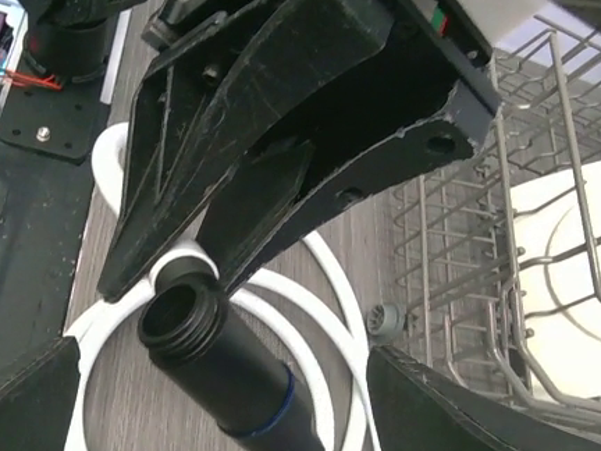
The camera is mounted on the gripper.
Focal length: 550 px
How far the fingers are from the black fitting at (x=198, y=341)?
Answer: 23 mm.
